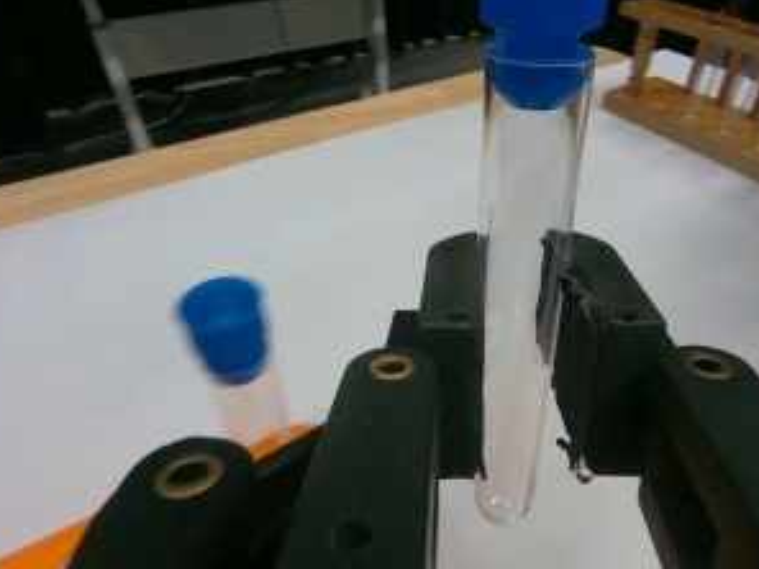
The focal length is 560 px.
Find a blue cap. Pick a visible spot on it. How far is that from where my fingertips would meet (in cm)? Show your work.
Where the fingertips would meet: pixel (511, 299), depth ≈ 11.4 cm
Blue cap: pixel (221, 303), depth ≈ 11.2 cm
Ahead = object depth − fingertip depth = 11.2 − 11.4 = -0.2 cm
Right of the fingertips ≈ -5.8 cm
Down from the fingertips ≈ 0.1 cm
Straight-line distance = √(ahead² + right² + down²) = √((-0.2)² + (-5.8)² + 0.1²) = 5.8 cm
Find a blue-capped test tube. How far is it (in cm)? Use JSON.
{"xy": [534, 180], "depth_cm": 6.9}
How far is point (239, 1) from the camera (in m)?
1.781
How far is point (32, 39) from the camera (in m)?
1.671
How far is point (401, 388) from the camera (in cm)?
6.7
